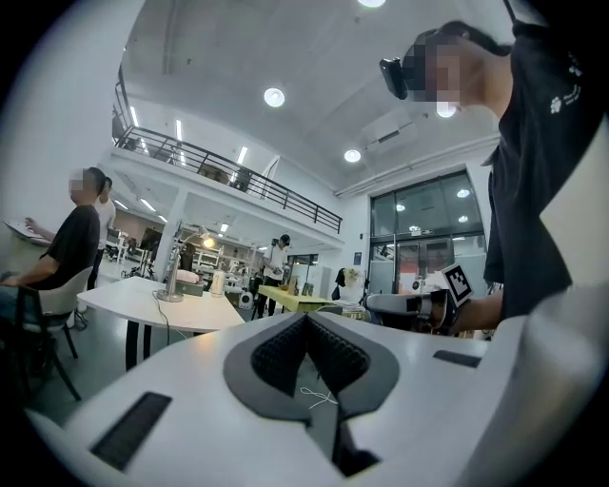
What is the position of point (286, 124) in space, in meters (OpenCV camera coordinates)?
(-0.531, -3.623, 3.611)

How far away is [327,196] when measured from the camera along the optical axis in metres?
5.41

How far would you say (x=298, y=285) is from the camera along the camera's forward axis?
1955 millimetres

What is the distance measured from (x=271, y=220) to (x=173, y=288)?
3.29m

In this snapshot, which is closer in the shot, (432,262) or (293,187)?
(432,262)

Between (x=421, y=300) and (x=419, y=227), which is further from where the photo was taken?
(x=419, y=227)

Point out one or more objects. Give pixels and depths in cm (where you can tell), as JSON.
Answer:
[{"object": "desk lamp", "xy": [174, 278], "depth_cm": 59.3}, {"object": "white table", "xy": [143, 301]}, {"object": "yellow table", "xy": [304, 302], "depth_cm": 159.1}]

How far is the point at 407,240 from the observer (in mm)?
3652

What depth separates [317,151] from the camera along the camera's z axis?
448.6cm

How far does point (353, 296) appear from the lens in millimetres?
4184

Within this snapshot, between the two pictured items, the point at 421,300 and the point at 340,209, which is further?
the point at 340,209

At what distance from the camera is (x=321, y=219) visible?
5.05m

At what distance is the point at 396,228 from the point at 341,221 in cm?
213.0

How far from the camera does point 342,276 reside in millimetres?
4600

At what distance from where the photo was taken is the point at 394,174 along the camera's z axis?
389.3 cm

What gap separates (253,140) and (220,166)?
52.00 inches

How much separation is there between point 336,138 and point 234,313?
506.4 centimetres

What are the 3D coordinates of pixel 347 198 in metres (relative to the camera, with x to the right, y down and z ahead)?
(1.771, -1.821, 5.570)
